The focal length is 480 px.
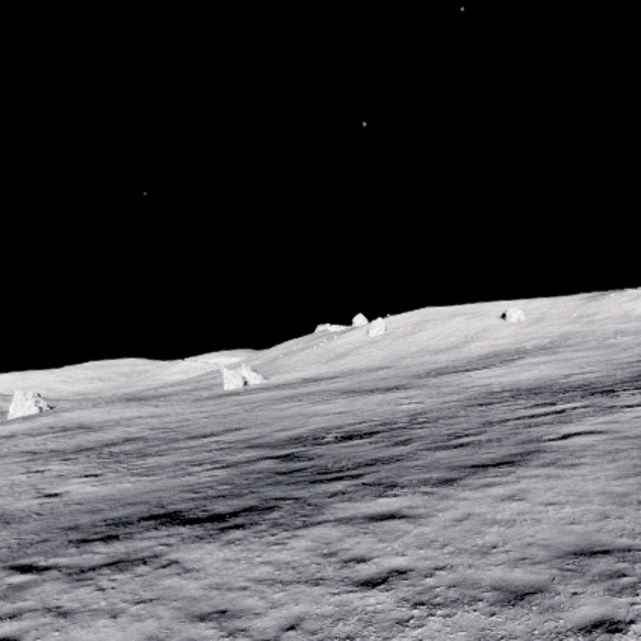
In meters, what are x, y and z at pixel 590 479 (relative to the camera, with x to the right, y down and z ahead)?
(5.99, 3.50, 10.59)

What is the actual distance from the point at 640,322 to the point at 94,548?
65.8 meters

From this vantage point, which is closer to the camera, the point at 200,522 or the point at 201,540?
the point at 201,540

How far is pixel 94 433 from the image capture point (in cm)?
4177

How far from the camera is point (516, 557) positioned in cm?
779

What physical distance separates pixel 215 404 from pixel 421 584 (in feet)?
151

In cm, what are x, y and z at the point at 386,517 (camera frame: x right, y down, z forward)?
(146, 410, 1069)

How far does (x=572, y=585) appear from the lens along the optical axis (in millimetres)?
6657

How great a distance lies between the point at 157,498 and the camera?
53.6 ft

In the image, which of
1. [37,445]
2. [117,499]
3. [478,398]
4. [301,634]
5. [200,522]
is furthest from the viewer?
[37,445]

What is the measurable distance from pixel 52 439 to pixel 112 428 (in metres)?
4.14

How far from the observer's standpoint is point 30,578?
1108 cm

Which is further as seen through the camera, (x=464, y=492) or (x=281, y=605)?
(x=464, y=492)

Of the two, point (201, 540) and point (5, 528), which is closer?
point (201, 540)

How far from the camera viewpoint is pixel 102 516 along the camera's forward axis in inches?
601

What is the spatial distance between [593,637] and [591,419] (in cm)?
1291

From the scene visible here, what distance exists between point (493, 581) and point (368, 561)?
7.40ft

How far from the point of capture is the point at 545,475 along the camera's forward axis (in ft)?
37.7

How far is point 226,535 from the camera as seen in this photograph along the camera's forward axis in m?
11.5

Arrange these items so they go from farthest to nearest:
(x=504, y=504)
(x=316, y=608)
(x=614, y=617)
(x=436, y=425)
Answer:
1. (x=436, y=425)
2. (x=504, y=504)
3. (x=316, y=608)
4. (x=614, y=617)

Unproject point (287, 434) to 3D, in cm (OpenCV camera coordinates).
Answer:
(-142, 559, 2544)

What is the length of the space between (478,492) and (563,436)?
556 cm

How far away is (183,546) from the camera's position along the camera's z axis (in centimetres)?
1131
